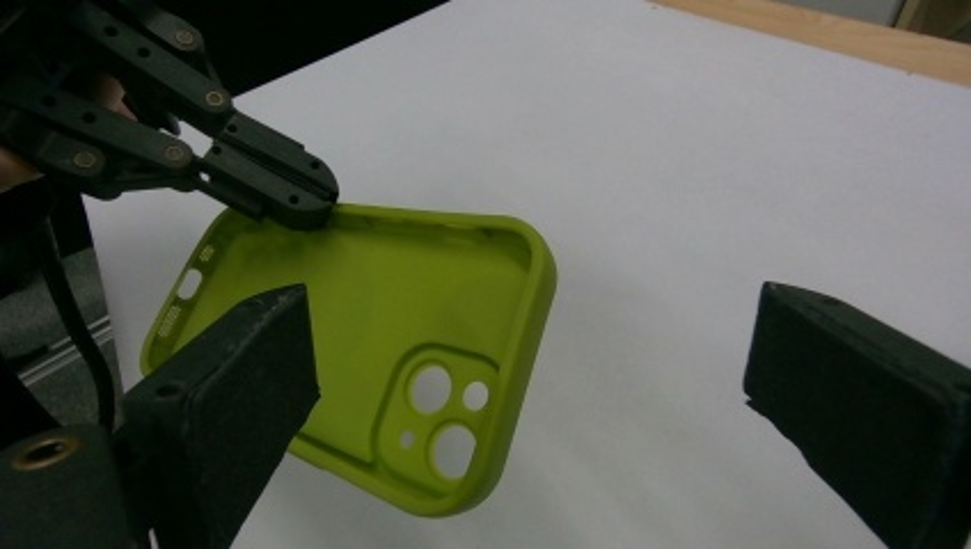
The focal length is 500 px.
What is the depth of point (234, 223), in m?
0.20
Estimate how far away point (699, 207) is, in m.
0.28
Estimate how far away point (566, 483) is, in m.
0.19
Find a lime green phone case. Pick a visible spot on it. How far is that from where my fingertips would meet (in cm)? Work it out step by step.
Where the fingertips would meet: at (524, 303), depth ≈ 11.2 cm
Lime green phone case: at (429, 282), depth ≈ 14.4 cm
Ahead = object depth − fingertip depth = 14.4 − 11.2 = 3.2 cm
Right of the fingertips ≈ -2.5 cm
Down from the fingertips ≈ -0.4 cm
Straight-line distance = √(ahead² + right² + down²) = √(3.2² + (-2.5)² + (-0.4)²) = 4.1 cm
